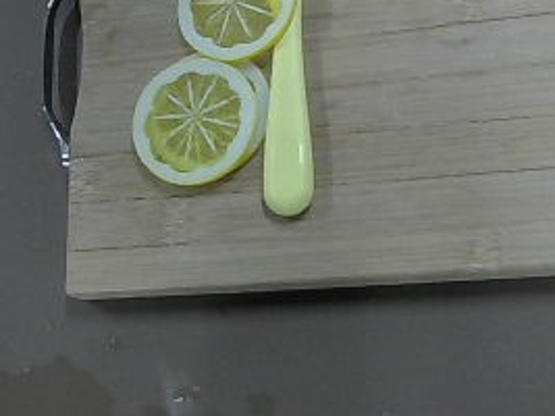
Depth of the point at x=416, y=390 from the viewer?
Looks like 40.7 centimeters.
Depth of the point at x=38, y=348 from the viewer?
Looks like 44.9 centimeters.
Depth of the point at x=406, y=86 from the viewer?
Looks like 41.8 centimeters.
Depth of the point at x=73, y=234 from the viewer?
Looks like 43.9 centimeters.
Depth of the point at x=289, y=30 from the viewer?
Looks like 42.7 centimeters.
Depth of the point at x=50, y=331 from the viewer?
Looks like 44.9 centimeters.
